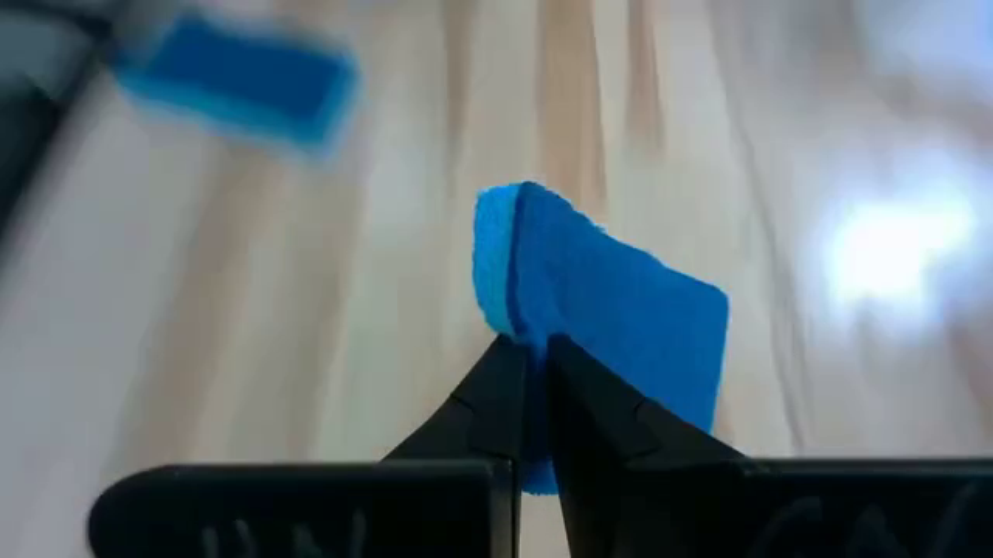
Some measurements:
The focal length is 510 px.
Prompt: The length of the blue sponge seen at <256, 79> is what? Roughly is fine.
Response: Probably 0.11 m.

